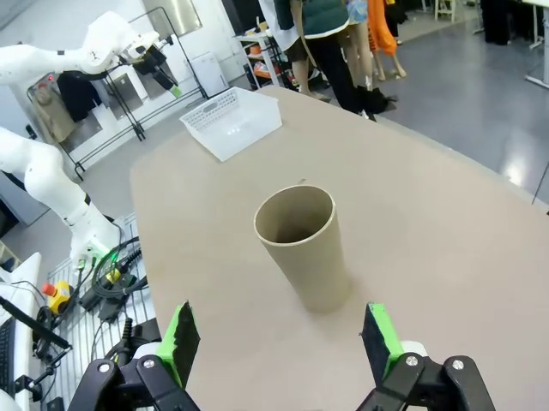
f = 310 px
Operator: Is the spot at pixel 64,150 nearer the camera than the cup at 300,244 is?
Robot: No
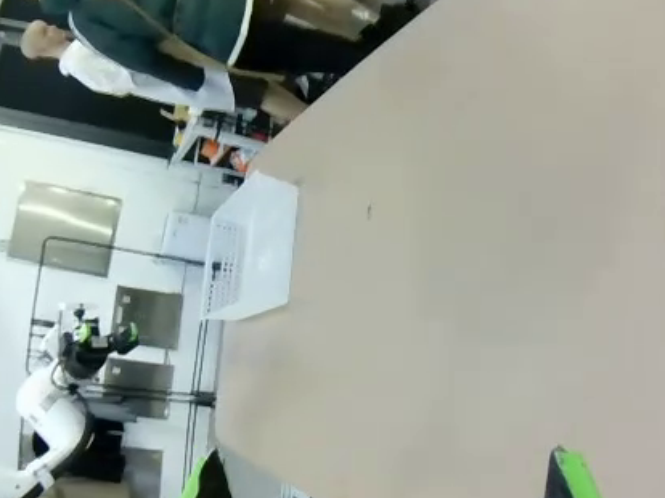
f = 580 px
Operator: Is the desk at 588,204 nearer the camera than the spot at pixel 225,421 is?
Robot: Yes
